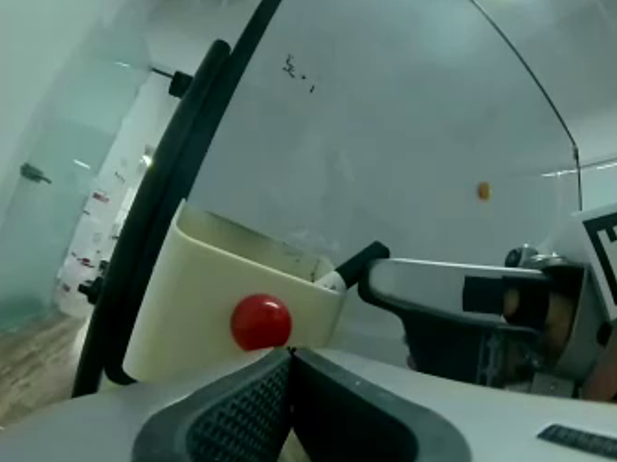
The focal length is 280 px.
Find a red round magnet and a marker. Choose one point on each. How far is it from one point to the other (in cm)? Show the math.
Red round magnet: pixel (259, 325), depth ≈ 13.3 cm
Marker: pixel (362, 261), depth ≈ 18.3 cm
Gap in the image plane ≈ 6.9 cm
Depth gap = 18.3 − 13.3 = 5.0 cm
Straight-line distance = √(gap in the image plane² + depth gap²) = √(6.9² + 5.0²) = 8.5 cm
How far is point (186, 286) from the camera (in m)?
0.135
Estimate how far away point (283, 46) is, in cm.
29.3
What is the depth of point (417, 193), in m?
0.363
